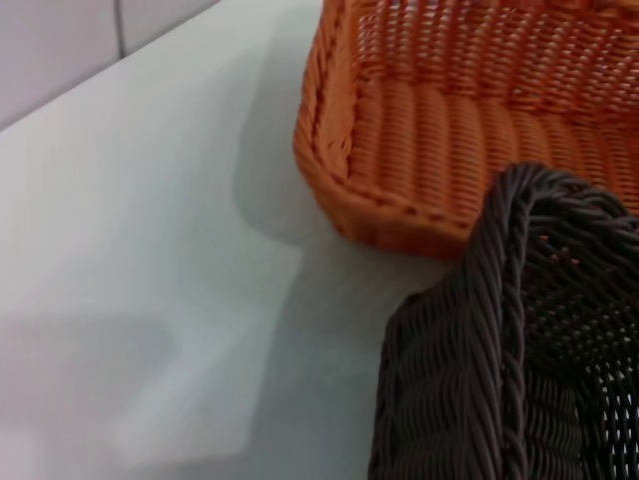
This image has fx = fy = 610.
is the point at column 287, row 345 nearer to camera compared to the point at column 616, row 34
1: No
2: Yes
2: Yes
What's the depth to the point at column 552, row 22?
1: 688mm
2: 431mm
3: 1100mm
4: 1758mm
2: 431mm
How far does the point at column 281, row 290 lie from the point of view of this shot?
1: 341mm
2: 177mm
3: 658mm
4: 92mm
1: 341mm
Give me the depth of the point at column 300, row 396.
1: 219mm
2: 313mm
2: 313mm
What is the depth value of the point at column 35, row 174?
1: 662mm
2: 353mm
2: 353mm
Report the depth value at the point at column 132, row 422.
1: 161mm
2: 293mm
2: 293mm
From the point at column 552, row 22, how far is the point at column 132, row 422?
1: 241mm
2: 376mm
2: 376mm
